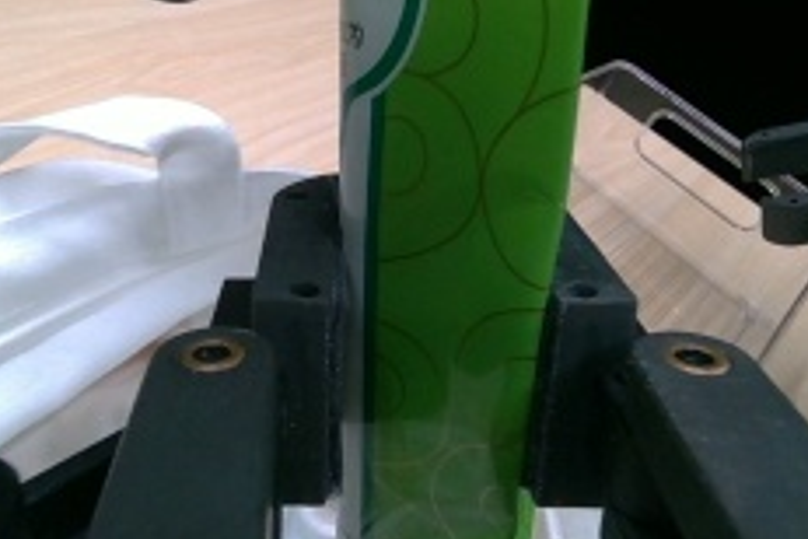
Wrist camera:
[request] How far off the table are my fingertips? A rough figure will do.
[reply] The tips are 17 centimetres up.
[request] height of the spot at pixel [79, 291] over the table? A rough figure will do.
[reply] It's 7 centimetres up.
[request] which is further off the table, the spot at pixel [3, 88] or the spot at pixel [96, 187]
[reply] The spot at pixel [96, 187] is higher.
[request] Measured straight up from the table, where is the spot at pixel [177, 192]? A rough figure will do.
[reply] It's 10 centimetres up.
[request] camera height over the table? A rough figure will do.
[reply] It's 24 centimetres up.
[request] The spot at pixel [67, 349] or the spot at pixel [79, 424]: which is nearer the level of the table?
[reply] It's the spot at pixel [79, 424].
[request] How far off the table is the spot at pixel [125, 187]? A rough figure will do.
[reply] Its height is 9 centimetres.
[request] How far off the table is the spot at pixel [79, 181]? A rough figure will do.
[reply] It's 9 centimetres up.
